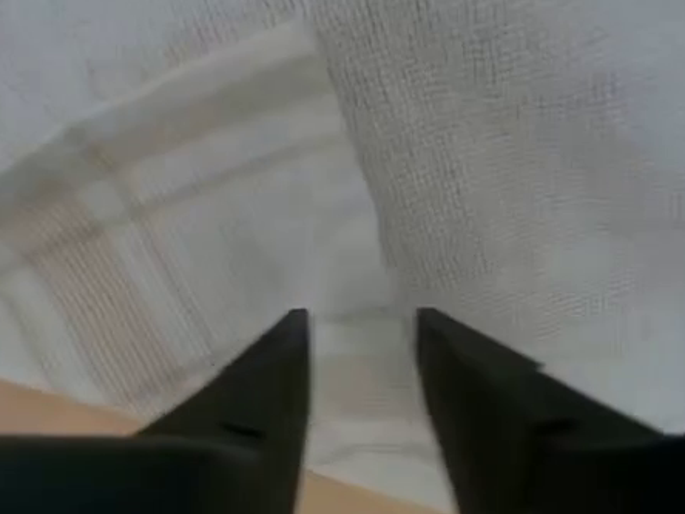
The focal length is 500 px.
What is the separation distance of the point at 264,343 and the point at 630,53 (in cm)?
9.7

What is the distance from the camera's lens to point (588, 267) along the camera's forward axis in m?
0.128

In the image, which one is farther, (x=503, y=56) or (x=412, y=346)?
(x=412, y=346)

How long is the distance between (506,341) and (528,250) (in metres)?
0.026

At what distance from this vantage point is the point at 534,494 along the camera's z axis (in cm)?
6.1

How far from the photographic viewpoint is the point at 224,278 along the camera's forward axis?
12.1cm

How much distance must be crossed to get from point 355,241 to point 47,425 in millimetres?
99

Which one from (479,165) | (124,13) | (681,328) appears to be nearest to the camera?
(124,13)

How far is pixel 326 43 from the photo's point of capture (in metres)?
0.103

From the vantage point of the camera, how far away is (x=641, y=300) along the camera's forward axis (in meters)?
0.133

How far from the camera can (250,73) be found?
10.3 cm

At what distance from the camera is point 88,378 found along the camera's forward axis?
12.7cm

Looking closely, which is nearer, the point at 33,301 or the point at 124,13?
the point at 124,13

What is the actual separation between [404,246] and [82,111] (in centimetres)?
7.8

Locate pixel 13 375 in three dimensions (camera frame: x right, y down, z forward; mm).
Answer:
(-86, 31, 126)

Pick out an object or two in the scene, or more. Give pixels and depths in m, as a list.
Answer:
- towel [360, 351]: 0.132 m

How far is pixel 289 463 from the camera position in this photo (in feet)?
0.257

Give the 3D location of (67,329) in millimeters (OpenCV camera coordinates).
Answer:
(-69, 18, 122)
